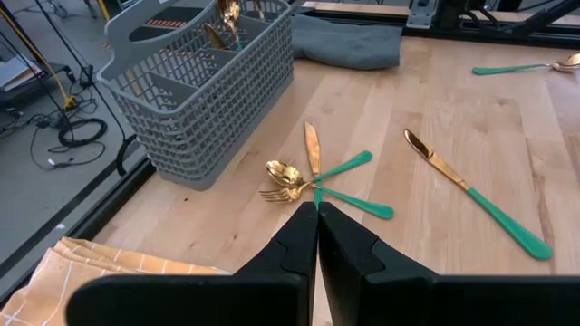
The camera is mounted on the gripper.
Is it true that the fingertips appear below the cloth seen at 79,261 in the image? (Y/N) N.
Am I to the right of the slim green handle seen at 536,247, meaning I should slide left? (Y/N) N.
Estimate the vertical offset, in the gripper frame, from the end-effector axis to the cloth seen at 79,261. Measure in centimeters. The TCP, moving up or down in the gripper's frame to center on the cloth seen at 79,261, needs to go 13.3 centimeters down.
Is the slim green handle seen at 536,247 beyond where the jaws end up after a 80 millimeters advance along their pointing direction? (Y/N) Y.
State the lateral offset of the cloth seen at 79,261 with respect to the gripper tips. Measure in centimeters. Looks like 22.4 centimeters left.
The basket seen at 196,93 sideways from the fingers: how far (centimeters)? 12.2 centimeters left to line up with the basket seen at 196,93.
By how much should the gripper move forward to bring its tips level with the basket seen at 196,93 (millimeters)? That'd be 247 millimeters.
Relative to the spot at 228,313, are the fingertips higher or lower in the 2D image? The fingertips are higher in the 2D image.
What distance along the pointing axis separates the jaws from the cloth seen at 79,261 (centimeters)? The cloth seen at 79,261: 14.3 centimeters.
